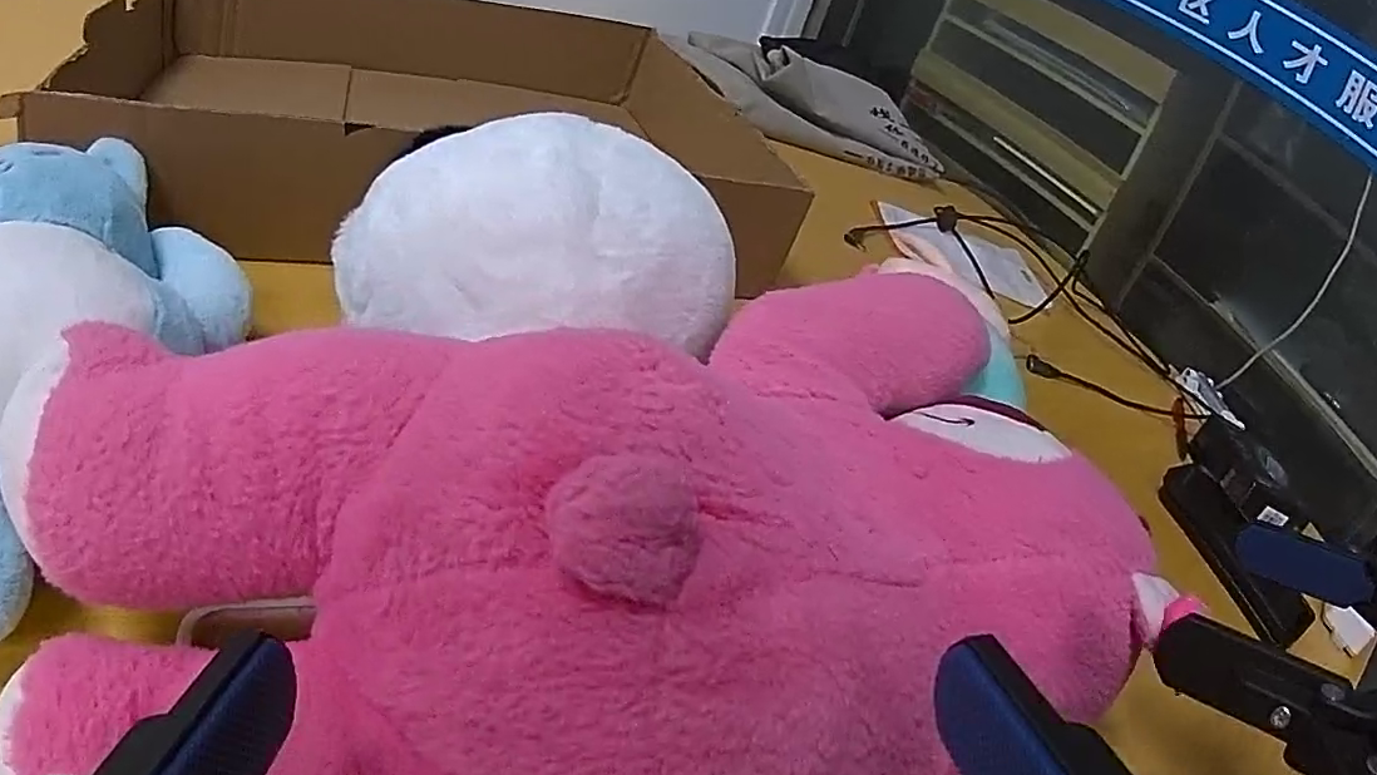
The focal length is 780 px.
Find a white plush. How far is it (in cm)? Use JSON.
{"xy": [533, 221], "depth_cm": 25.4}
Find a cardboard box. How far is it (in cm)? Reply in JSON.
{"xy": [241, 126], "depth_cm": 31.1}
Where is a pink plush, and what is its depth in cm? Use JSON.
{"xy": [638, 606], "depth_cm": 12.6}
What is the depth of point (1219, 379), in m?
0.668
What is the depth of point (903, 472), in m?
0.213
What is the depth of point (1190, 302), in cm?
69.7
